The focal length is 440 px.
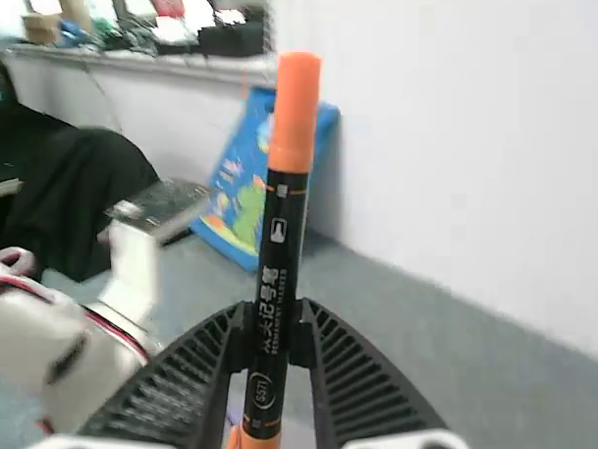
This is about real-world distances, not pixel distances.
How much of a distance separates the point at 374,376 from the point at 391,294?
52.8 centimetres

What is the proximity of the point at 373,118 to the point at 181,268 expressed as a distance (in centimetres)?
36.2

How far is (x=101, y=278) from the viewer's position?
680 mm

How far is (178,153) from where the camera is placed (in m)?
1.087

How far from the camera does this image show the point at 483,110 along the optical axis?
19.13 inches

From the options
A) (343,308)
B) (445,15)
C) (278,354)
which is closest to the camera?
(278,354)

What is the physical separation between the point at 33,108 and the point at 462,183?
75.94 inches

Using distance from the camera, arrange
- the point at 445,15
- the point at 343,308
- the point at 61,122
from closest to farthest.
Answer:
the point at 445,15 → the point at 343,308 → the point at 61,122

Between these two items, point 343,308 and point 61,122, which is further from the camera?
point 61,122

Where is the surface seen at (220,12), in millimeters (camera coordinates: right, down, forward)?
(-153, -414, 871)

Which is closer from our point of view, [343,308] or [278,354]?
[278,354]

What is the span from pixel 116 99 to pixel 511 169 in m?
1.094

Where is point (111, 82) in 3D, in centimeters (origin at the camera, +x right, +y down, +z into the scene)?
(-51.1, -38.8, 121.8)

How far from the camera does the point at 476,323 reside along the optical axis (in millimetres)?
545

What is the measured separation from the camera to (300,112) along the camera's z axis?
11.5 cm

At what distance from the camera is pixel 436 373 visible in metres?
0.477

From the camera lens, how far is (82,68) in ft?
4.368

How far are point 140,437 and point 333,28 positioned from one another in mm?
607

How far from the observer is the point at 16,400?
46.9 cm

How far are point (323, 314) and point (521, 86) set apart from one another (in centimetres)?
42.6

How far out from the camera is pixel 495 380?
0.464 metres

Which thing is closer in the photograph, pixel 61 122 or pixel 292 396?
pixel 292 396

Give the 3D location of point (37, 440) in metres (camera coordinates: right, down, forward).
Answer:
(-0.249, 0.206, 0.424)
